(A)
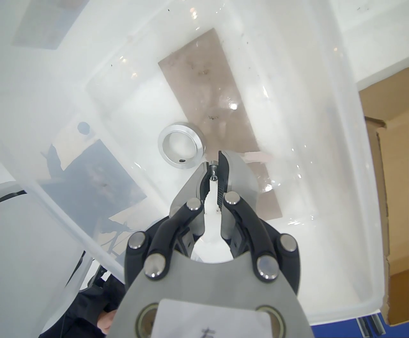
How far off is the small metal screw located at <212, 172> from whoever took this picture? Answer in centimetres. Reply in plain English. Relative to the camera, the small metal screw located at <212, 172> sits at a depth of 12.3cm.
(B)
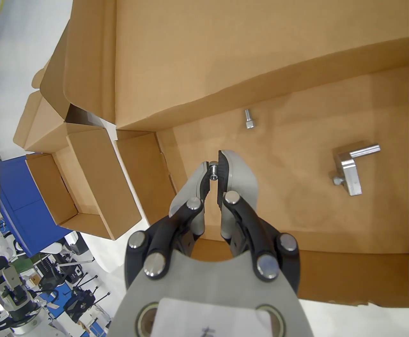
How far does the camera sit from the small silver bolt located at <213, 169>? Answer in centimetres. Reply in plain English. The distance from the camera to the small silver bolt located at <213, 169> is 12.2cm.
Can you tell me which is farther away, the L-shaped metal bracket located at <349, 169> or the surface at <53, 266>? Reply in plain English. Of the two, the L-shaped metal bracket located at <349, 169> and the surface at <53, 266>, the farther is the surface at <53, 266>.
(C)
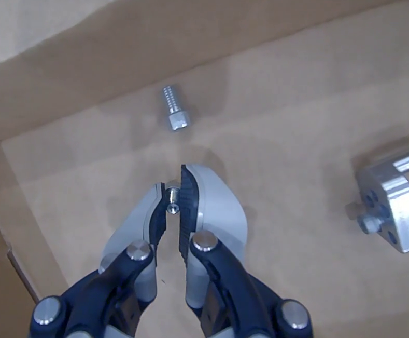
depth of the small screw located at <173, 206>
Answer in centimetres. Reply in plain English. The distance between the lens and the small screw located at <173, 206> is 11.9cm.
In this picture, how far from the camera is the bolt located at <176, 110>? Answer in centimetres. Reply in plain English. The depth of the bolt located at <176, 110> is 12.0cm.
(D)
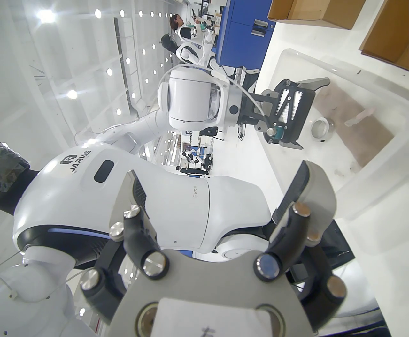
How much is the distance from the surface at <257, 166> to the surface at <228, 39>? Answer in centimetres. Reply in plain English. The vector from the surface at <257, 166> to the surface at <228, 39> has a length of 130.9cm.
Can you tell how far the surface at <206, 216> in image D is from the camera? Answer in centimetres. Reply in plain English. Measured from the camera, the surface at <206, 216> in image D is 40.6cm away.
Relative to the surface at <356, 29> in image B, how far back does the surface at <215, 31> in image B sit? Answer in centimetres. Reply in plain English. Seen from the camera, the surface at <215, 31> in image B lies further off than the surface at <356, 29> in image B by about 3.9cm.
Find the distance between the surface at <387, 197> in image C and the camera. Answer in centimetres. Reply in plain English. The surface at <387, 197> in image C is at a depth of 11.6cm.
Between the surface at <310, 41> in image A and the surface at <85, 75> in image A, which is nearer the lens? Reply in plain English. Of the surface at <85, 75> in image A and the surface at <310, 41> in image A, the shallower in depth is the surface at <310, 41> in image A.
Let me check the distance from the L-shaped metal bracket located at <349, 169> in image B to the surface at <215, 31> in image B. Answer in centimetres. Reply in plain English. The segment joining the L-shaped metal bracket located at <349, 169> in image B and the surface at <215, 31> in image B has a length of 16.6cm.
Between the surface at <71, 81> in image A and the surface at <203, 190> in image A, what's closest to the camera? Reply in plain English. Comparing how far the surface at <71, 81> in image A and the surface at <203, 190> in image A are from the camera, the nearer is the surface at <203, 190> in image A.
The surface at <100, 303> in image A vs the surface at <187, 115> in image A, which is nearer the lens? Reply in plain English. Looking at the surface at <100, 303> in image A and the surface at <187, 115> in image A, what sits nearer the lens is the surface at <187, 115> in image A.
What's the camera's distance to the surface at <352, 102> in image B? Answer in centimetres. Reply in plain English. The surface at <352, 102> in image B lies at roughly 13.7cm from the camera.
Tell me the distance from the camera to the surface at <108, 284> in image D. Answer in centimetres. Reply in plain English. From the lens, the surface at <108, 284> in image D is about 6.0cm away.
